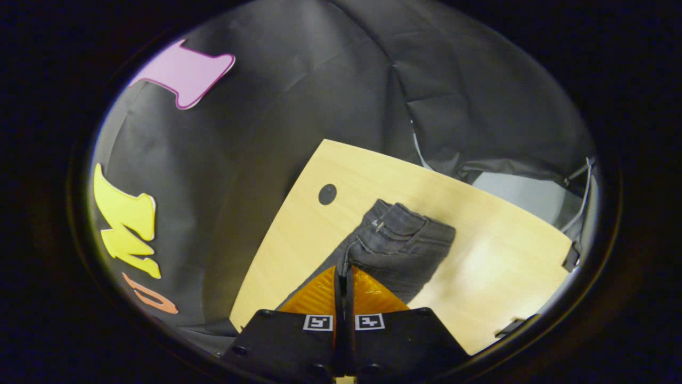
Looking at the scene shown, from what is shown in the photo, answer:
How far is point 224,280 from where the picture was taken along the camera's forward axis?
0.452 meters

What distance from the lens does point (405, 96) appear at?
0.579 m

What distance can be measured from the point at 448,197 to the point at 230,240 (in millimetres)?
584

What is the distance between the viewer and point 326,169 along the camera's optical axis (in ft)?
1.496

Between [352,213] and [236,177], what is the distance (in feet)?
1.042

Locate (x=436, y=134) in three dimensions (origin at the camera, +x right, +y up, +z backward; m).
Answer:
(0.472, 0.355, -0.722)

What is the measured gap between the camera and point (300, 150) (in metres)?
0.482

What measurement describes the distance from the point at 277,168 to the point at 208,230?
0.979ft

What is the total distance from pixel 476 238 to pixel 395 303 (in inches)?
8.44

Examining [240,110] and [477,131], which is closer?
[240,110]

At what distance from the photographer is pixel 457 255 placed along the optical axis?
0.208 metres

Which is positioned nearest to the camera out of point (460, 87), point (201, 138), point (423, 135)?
point (201, 138)

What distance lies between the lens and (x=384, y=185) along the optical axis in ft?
1.103

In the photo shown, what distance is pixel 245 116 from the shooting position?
33.3 cm

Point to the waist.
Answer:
[402,234]

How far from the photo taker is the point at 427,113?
629 mm

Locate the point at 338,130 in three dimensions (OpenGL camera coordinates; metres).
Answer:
(-0.015, 0.238, -0.515)

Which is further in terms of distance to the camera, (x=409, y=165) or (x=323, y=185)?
(x=323, y=185)
